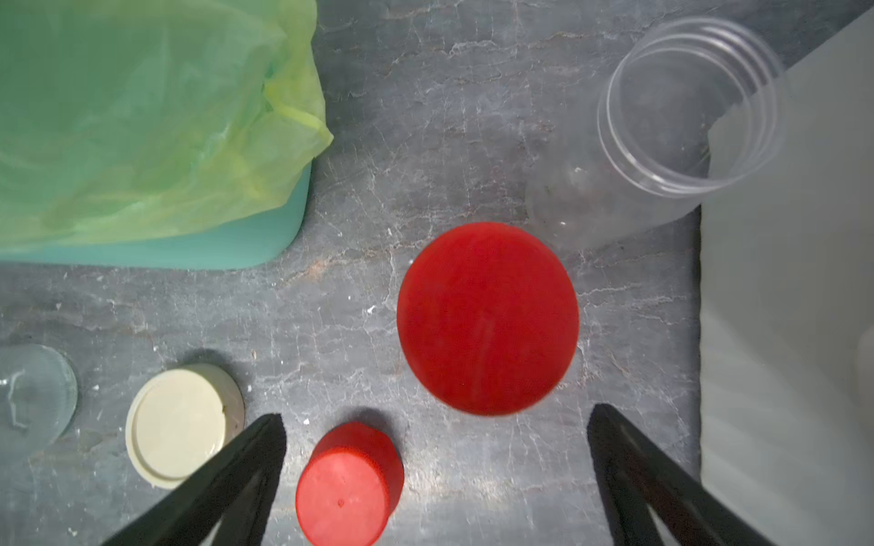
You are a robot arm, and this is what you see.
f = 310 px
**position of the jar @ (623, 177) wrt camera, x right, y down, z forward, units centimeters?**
(8.0, -3.4, 12.7)

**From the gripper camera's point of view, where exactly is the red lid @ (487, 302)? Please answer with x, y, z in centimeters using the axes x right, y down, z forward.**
(2.0, 1.2, 10.8)

